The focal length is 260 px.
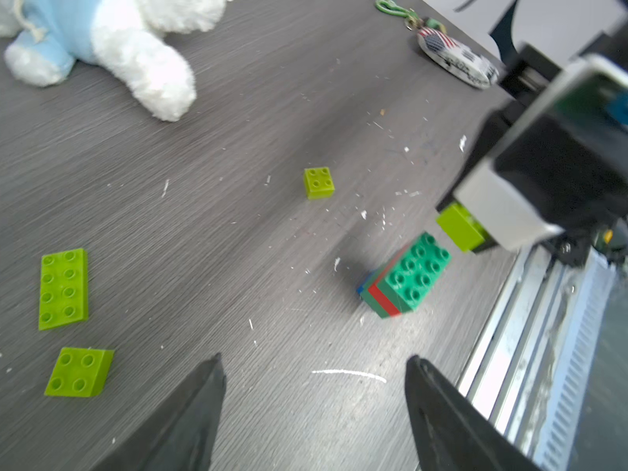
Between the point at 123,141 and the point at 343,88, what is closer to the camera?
the point at 123,141

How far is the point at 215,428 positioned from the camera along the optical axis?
0.304 feet

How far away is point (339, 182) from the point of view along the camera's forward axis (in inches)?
13.83

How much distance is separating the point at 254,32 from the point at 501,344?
0.552 meters

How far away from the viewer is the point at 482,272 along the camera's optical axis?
35.3 cm

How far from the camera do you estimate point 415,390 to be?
86 mm

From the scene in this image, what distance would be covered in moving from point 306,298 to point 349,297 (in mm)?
49

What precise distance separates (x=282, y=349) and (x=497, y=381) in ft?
0.800

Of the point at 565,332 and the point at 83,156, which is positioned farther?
the point at 565,332

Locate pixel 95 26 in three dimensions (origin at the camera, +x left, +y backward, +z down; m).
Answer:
(0.243, -0.281, -0.218)

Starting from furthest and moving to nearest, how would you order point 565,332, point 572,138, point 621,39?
point 565,332 > point 621,39 > point 572,138

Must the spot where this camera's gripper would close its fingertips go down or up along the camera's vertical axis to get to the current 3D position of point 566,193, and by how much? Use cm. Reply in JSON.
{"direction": "up", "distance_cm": 5.9}

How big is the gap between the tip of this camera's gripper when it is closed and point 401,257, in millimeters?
150

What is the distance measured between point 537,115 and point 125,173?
35.2 centimetres

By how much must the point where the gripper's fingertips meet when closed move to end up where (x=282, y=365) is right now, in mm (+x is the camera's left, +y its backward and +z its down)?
(29, -162, 71)

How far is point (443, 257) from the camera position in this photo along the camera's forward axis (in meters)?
0.226

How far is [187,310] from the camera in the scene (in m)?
0.257

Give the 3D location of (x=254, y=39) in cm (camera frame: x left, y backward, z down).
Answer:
(9.7, -41.7, -29.9)

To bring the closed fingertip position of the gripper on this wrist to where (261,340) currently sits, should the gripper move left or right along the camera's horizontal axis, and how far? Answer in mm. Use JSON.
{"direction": "left", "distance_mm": 50}

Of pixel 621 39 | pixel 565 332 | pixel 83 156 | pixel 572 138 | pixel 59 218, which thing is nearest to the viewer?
pixel 572 138

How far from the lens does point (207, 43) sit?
15.34 inches

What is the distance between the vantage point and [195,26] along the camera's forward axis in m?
0.303

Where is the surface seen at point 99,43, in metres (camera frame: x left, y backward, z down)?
(0.244, -0.288, -0.204)

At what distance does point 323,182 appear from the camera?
12.67 inches

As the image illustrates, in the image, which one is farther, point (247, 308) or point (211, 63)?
point (211, 63)

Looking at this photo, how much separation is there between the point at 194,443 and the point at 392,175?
358 millimetres

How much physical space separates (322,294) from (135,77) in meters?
0.298
